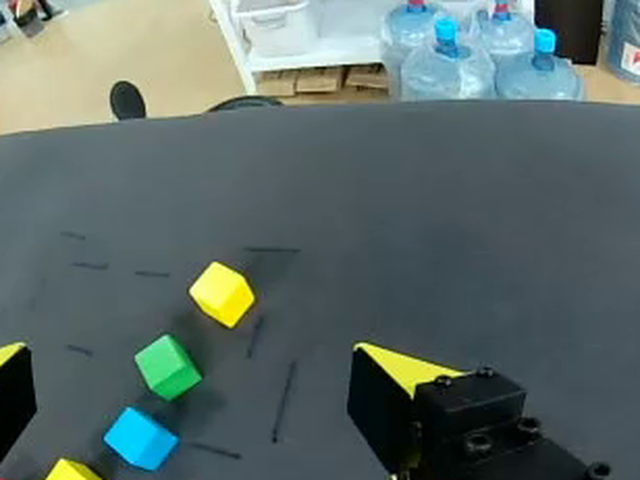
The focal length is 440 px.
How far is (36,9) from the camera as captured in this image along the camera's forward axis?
3.20 meters

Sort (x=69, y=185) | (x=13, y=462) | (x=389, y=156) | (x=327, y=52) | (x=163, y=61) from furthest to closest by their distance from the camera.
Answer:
(x=163, y=61) > (x=327, y=52) > (x=69, y=185) > (x=389, y=156) > (x=13, y=462)

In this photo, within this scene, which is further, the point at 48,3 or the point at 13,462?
the point at 48,3

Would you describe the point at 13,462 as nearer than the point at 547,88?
Yes

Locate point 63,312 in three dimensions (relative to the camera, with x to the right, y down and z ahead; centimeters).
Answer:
(-22.6, 7.1, 34.4)

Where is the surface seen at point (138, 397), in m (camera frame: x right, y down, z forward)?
(-0.126, 0.120, 0.288)

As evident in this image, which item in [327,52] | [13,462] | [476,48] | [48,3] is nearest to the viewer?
[13,462]

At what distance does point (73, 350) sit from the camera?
12.53 inches

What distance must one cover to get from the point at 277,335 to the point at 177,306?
0.09 metres

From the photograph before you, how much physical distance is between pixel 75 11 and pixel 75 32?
2.008 ft

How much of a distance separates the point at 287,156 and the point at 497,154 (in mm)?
197

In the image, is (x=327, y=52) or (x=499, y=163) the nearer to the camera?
(x=499, y=163)

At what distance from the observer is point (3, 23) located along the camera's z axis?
3343 millimetres

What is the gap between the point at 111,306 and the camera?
34.1cm

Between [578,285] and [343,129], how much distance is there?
0.851ft

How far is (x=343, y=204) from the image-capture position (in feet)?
1.20

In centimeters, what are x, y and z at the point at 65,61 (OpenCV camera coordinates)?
(-179.9, -130.3, 259.7)

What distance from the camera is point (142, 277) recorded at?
13.97 inches

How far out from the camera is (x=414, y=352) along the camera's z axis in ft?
0.92

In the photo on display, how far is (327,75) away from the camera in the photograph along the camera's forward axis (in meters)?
1.64

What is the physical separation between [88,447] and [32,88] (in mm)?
3113

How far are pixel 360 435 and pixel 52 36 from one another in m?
4.11

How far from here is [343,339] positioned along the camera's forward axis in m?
0.30
